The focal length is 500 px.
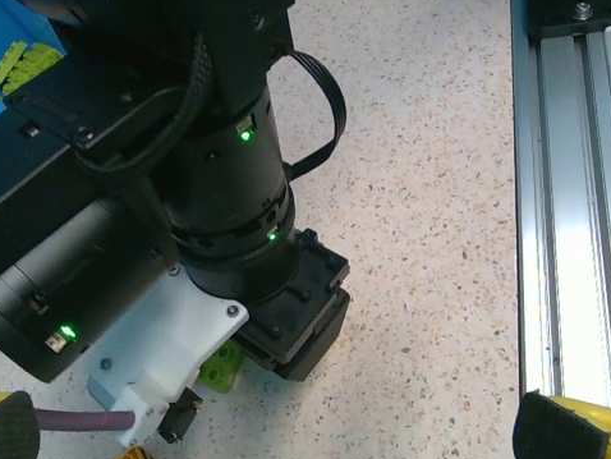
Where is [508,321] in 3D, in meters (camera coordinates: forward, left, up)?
(0.304, -0.120, -0.055)

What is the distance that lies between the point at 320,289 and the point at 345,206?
142 millimetres

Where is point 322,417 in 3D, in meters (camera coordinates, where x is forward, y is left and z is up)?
(0.307, -0.010, -0.116)

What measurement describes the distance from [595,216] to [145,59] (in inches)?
11.28

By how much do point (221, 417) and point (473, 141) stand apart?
0.858 feet

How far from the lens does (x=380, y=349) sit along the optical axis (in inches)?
12.47

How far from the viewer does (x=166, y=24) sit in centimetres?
12.3

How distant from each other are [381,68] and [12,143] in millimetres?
346

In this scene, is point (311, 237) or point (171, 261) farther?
point (311, 237)

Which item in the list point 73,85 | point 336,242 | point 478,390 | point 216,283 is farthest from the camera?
point 336,242

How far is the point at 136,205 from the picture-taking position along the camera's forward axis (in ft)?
0.485

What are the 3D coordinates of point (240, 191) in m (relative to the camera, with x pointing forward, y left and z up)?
(0.180, 0.024, 0.014)

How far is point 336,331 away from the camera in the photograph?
0.288 m

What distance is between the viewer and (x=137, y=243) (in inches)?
5.90

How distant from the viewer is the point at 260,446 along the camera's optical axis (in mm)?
308

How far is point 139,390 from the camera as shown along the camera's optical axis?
210 millimetres

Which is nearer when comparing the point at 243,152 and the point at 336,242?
the point at 243,152

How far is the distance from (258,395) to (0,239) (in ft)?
0.763

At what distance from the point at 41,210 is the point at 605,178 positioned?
329 millimetres

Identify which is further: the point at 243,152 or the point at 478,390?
the point at 478,390

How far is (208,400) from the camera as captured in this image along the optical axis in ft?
1.088

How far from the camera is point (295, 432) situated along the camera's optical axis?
30.6 cm

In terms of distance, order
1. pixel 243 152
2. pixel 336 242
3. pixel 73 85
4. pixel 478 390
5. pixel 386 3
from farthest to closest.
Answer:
pixel 386 3, pixel 336 242, pixel 478 390, pixel 243 152, pixel 73 85
